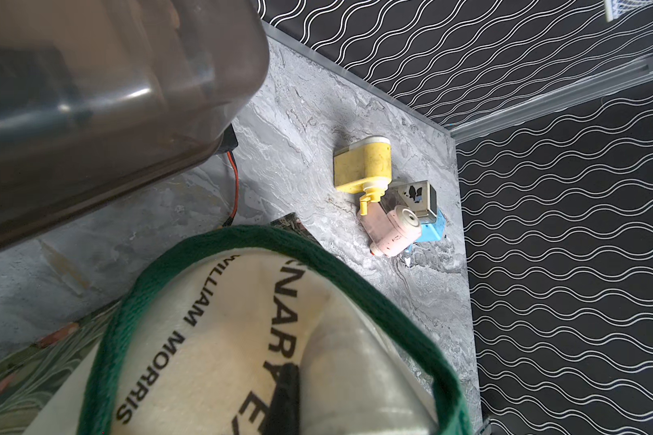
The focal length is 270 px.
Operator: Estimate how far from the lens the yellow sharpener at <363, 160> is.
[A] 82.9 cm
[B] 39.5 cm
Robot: B
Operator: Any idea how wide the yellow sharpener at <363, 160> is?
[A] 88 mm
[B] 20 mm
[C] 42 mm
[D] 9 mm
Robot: A
